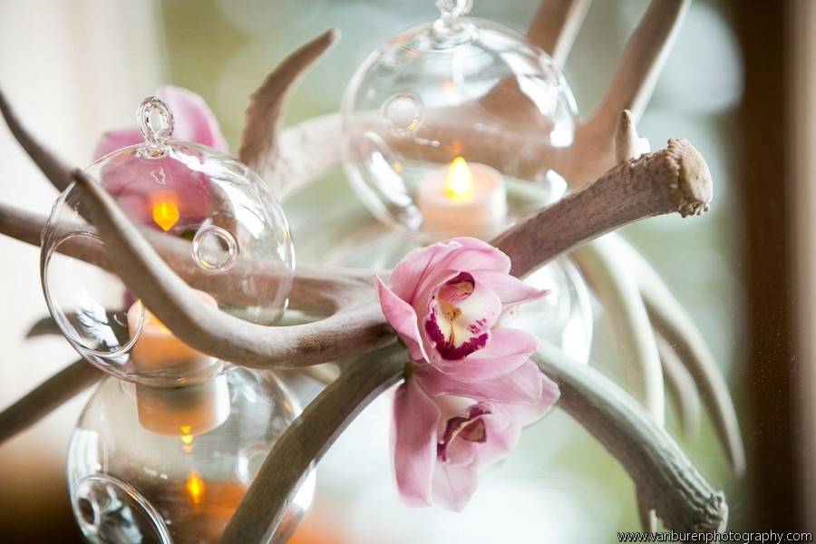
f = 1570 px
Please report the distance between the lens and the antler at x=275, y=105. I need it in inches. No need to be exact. 29
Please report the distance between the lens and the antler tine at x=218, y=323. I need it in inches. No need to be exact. 22
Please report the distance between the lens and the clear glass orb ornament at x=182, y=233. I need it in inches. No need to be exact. 24
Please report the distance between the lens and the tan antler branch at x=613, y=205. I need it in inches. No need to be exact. 24
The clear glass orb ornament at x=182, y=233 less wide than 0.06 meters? no
